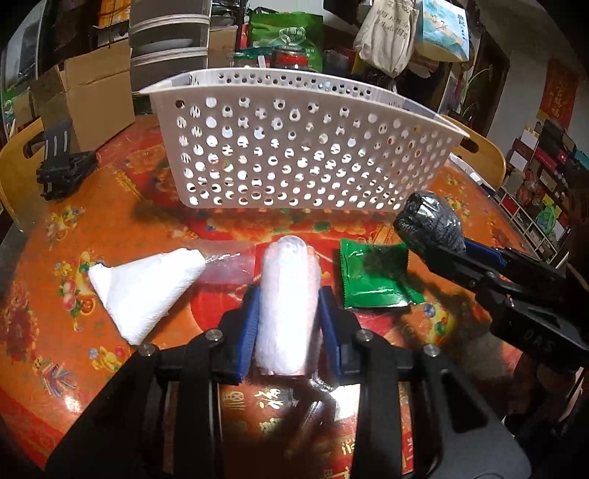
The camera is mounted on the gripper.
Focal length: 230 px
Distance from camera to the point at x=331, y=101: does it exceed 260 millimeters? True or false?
False.

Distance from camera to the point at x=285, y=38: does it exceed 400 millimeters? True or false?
True.

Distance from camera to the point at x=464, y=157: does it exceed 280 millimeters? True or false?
True.

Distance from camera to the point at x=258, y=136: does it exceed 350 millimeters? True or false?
False.

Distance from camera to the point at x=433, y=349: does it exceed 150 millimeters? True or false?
False.

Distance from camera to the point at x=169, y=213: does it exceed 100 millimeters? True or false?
True.

